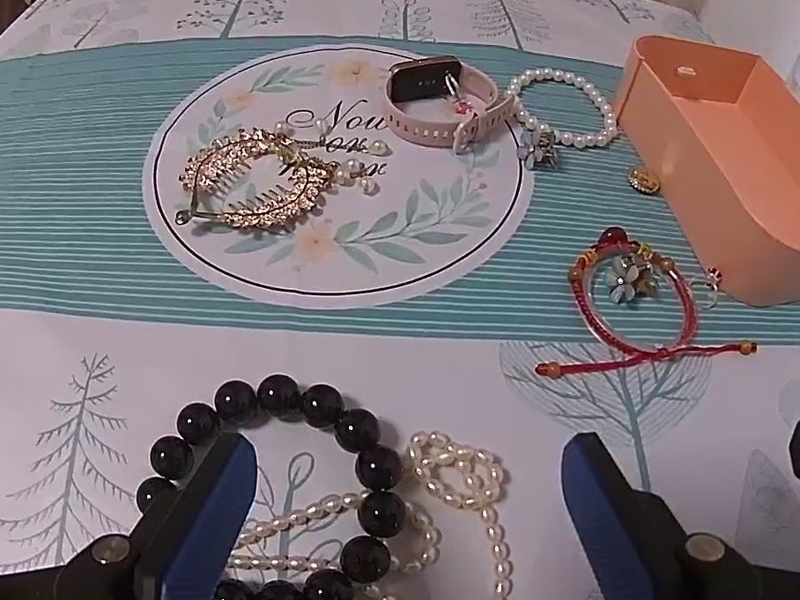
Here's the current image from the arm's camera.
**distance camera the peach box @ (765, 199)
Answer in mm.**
287 mm.

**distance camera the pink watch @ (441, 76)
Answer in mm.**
297 mm.

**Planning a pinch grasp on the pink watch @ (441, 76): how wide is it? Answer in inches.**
2.8 in.

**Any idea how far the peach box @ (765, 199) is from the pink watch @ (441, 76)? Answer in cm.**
21.6 cm.

